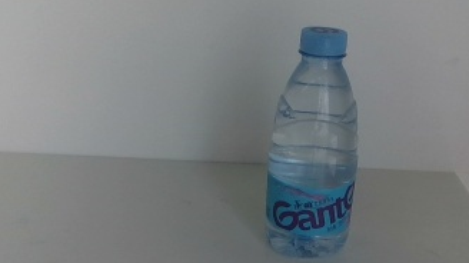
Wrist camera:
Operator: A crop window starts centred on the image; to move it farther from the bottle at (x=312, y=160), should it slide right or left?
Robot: left
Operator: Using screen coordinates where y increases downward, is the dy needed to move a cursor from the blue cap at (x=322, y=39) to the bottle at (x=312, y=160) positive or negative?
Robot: positive
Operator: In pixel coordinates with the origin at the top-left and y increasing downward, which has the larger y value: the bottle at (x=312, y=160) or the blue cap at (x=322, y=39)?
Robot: the bottle
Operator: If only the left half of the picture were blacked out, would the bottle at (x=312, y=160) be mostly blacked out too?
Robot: no
